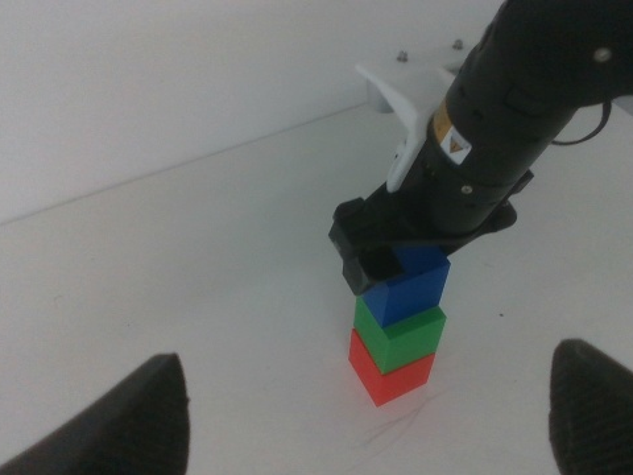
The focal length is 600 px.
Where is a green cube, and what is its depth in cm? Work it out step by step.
Location: (402, 342)
Endpoints: (359, 334), (436, 343)
Apparent size = √((436 - 359)² + (343 - 334)²) = 78 px
Physical size ≈ 6.1 cm
Depth = focal length × physical size / apparent size = 600 × 6.1 / 78 = 46.9 cm
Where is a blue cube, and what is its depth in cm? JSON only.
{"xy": [409, 294], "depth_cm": 41.2}
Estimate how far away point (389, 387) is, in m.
0.487
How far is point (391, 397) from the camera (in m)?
0.508
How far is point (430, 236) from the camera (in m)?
0.354
